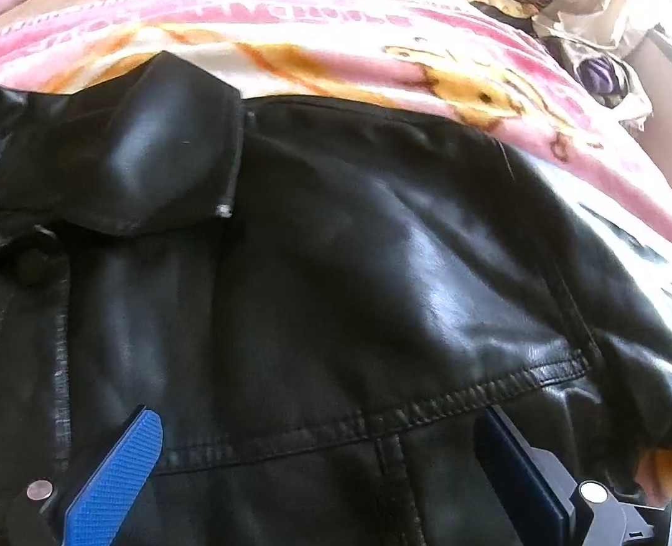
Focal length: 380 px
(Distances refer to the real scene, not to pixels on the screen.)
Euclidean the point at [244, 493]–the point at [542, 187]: 18.1 cm
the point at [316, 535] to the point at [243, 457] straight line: 3.3 cm
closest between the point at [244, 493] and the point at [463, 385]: the point at [244, 493]
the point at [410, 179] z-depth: 16.9 cm
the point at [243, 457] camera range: 10.4 cm
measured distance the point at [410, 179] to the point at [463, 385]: 9.3 cm
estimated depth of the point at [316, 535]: 9.5 cm
